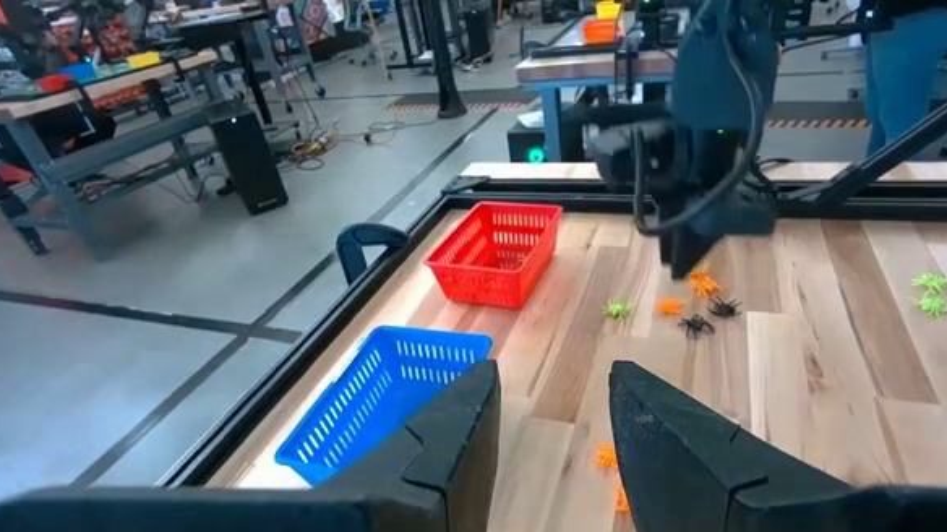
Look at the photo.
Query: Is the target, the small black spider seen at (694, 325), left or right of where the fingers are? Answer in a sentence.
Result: With respect to the fingers, the small black spider seen at (694, 325) is located on the right.
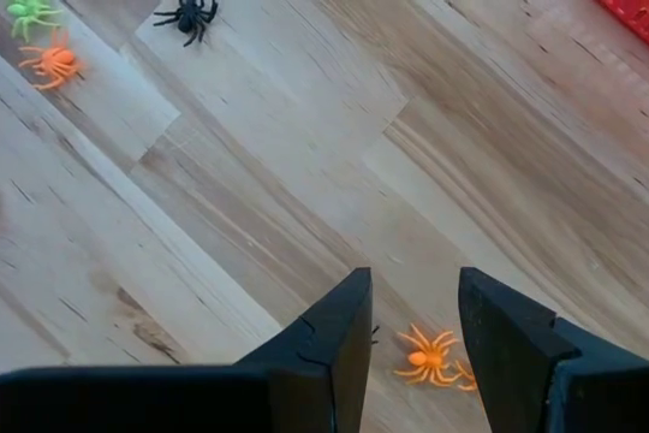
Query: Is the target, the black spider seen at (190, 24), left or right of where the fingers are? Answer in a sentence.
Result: With respect to the fingers, the black spider seen at (190, 24) is located on the left.
